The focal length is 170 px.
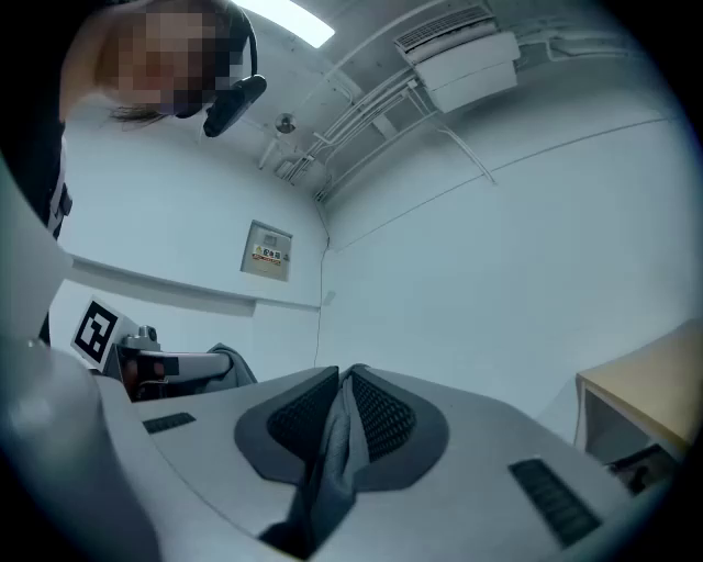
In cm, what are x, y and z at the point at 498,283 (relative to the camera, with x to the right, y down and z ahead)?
(89.5, 0.6, 82.5)

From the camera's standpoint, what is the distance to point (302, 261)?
1705 millimetres

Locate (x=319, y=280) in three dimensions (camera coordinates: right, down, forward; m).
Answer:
(-0.364, -0.024, 1.809)

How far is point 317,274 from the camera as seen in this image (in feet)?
5.980

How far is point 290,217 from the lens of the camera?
5.634 ft

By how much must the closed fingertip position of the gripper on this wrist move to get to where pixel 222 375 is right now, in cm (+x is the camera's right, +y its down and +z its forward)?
(-14.5, 5.6, 4.3)

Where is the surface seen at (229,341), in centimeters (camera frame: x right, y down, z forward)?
(-98.5, 47.5, 111.0)

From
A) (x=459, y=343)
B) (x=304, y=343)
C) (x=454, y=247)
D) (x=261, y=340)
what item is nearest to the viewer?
(x=459, y=343)

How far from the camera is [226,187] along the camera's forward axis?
4.036 feet

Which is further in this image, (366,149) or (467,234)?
(366,149)

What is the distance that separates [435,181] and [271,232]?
1611mm

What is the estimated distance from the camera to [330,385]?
9.1cm

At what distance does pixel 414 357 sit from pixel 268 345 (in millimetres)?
1182

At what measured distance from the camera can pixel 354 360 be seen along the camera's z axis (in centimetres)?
144.4

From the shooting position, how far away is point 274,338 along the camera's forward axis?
133.5cm

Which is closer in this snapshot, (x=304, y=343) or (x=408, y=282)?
(x=408, y=282)

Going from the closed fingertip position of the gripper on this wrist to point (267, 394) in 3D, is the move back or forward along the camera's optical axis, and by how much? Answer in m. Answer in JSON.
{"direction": "back", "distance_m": 0.044}

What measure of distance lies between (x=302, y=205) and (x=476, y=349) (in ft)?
7.198

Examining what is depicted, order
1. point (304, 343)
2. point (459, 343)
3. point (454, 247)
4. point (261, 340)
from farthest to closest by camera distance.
point (304, 343), point (261, 340), point (454, 247), point (459, 343)

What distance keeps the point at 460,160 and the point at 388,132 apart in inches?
35.78

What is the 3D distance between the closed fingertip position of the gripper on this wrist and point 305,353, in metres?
1.604

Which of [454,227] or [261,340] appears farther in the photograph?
[261,340]

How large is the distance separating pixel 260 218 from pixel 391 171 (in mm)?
1468

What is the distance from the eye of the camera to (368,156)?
1.666 metres

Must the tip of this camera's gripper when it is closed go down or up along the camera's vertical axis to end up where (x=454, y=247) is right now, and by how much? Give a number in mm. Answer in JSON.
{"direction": "up", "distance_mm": 305}

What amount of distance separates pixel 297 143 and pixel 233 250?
134.5 centimetres

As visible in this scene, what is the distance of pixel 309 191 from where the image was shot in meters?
2.026
